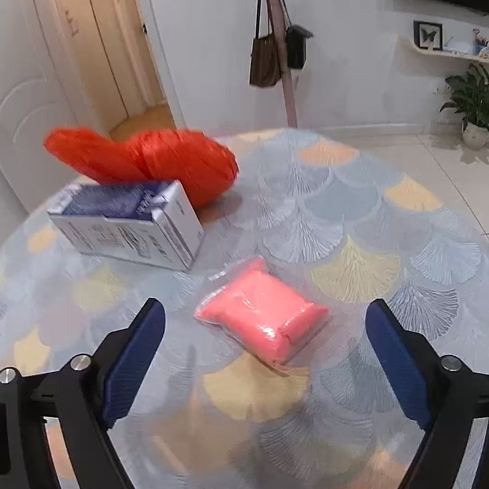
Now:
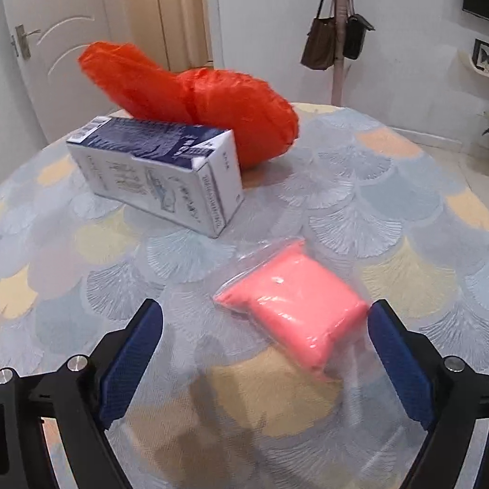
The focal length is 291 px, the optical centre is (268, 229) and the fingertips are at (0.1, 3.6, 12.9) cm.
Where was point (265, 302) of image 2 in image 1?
[234, 315]
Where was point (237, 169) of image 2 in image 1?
[192, 211]
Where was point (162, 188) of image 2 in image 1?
[135, 239]
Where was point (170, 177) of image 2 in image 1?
[139, 229]
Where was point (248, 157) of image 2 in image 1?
[199, 199]
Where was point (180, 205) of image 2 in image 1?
[153, 250]
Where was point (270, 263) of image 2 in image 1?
[233, 283]
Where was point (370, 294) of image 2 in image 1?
[322, 291]
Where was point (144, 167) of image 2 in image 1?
[116, 225]
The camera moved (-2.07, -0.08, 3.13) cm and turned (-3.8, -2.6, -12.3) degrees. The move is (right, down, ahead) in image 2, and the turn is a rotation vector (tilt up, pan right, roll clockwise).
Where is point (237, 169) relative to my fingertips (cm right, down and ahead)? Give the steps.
Match in image 1: (192, 211)
Lens distortion: small
Corrected for the turn = (192, 211) rotated by (3.8, 2.6, 12.3) degrees = (213, 178)
Disparity in x = 213 − 237 = -24 px
Pixels from centre = 213 − 268 = -55 px
Depth = (focal length × move right − pixels from centre × move ahead) / disparity = (291 × (-2.07) − (-55) × 3.13) / (-24) = (-602.37 − (-172.15)) / (-24) = -430.22 / (-24) = 17.9 cm
Right of the camera = (x − centre x) × depth / focal length = (237 − 268) × 17.9 / 291 = -1.9 cm
Down from the camera = (y − centre y) × depth / focal length = (169 − 229) × 17.9 / 291 = -3.7 cm
Offset = (right, down, depth) − fingertips = (-1.9, -3.7, 17.9) − (0.1, 3.6, 12.9) = (-2.0, -7.3, 5.0) cm
Would the fingertips close on that exact spot? no
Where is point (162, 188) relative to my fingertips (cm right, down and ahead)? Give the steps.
Match in image 1: (135, 239)
Lens distortion: too large to triangulate
Estimated depth ≈ 16.1 cm
Right of the camera ≈ -6.2 cm
Down from the camera ≈ -2.4 cm
Offset = (right, down, depth) − fingertips = (-6.2, -2.4, 16.1) − (0.1, 3.6, 12.9) = (-6.3, -6.0, 3.2) cm
Would the fingertips close on that exact spot? no
